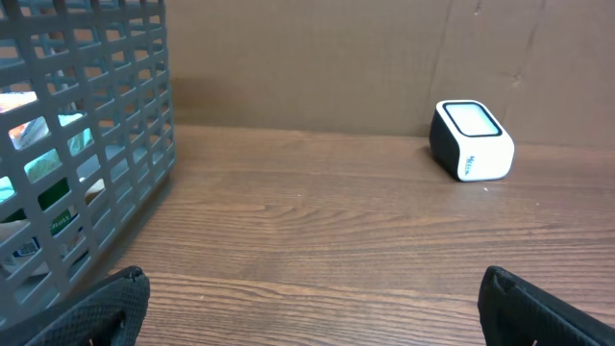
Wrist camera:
[INFO] measured fingertip distance to the barcode at (29, 249) (m): 0.22
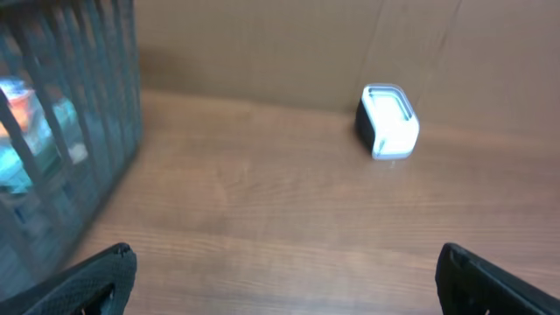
[INFO] measured fingertip distance to the grey basket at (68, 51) (m): 0.27
